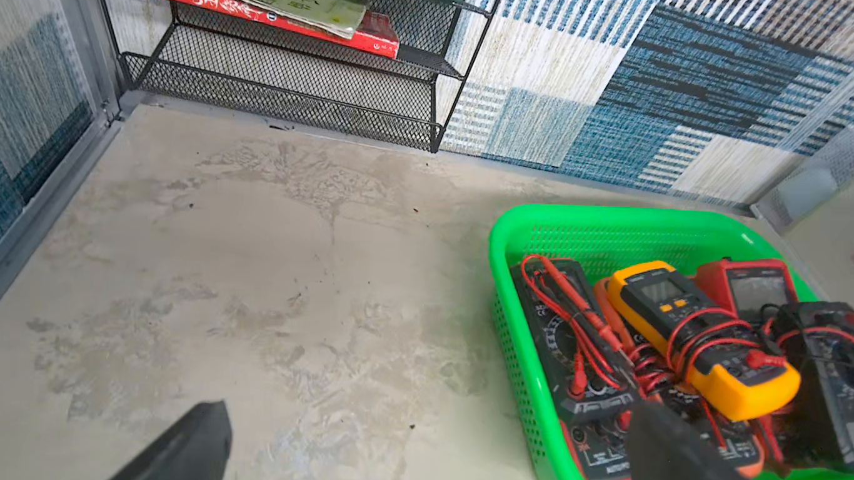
Operator: The perforated green plastic basket at (610, 238) closer than 70 centimetres to the fingertips? Return a boolean.
Robot: True
Operator: how much further forward from the gripper tips to the orange-cased multimeter at (748, 381)
Robot: 14.6 centimetres
Operator: Where does the orange-cased multimeter at (748, 381) sit, left or right, with respect to the gripper?
Robot: Right
